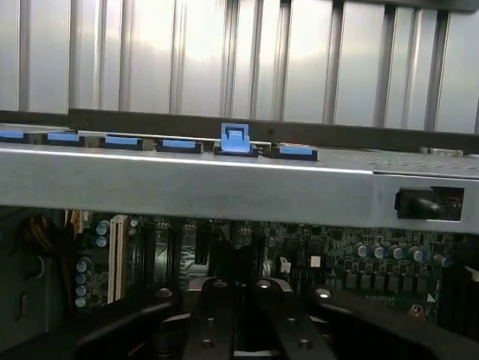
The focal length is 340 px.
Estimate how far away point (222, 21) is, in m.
0.260
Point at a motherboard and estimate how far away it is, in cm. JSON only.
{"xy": [129, 253], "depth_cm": 25.4}
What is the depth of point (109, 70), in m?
0.264
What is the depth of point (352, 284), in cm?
25.0
